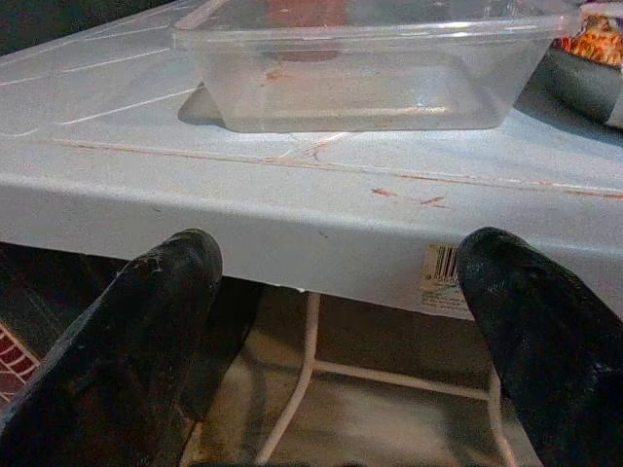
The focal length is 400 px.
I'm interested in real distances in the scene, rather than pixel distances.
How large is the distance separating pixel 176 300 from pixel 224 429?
0.888 m

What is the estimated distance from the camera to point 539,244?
0.127 metres

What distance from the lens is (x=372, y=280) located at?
0.505 ft

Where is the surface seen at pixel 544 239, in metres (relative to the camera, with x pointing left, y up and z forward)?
(-0.074, -0.003, 0.127)

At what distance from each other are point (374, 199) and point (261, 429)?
824mm

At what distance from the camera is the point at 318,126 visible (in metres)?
0.201

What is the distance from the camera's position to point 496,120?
0.607 ft

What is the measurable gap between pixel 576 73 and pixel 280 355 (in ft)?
2.974

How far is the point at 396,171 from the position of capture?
0.167 meters

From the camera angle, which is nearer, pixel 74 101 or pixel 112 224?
pixel 112 224

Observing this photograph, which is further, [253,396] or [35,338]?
[253,396]

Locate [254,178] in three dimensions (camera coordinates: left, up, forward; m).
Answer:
(0.026, 0.023, 0.172)

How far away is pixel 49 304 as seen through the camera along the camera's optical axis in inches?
17.66

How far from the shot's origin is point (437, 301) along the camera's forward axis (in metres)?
0.151

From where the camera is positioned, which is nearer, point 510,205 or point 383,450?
point 510,205

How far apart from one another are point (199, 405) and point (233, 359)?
15.1cm

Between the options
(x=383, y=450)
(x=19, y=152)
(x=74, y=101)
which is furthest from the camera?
(x=383, y=450)

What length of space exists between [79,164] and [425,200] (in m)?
0.162

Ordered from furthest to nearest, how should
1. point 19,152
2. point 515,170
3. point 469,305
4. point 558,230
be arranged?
point 19,152
point 515,170
point 558,230
point 469,305

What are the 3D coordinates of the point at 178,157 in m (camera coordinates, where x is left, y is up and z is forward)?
(0.066, 0.036, 0.192)

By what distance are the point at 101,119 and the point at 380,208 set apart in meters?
0.182

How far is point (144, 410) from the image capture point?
0.066 metres

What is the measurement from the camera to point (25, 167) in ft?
0.626
